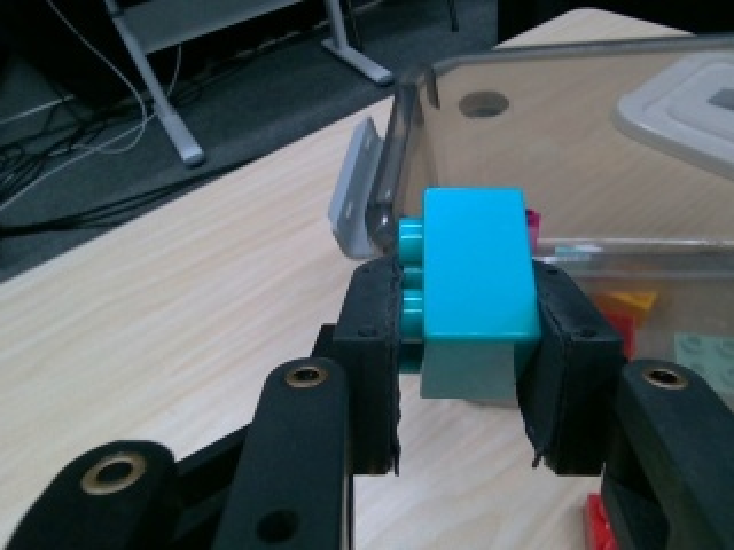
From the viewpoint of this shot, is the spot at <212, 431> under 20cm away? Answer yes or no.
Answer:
No.
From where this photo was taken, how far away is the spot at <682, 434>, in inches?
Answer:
2.2in.
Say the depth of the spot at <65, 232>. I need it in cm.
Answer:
155.2cm.
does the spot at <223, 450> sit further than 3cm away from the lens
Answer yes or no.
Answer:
Yes.
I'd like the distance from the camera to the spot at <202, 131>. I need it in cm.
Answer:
183.7cm.
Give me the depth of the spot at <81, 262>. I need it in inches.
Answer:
16.3in.
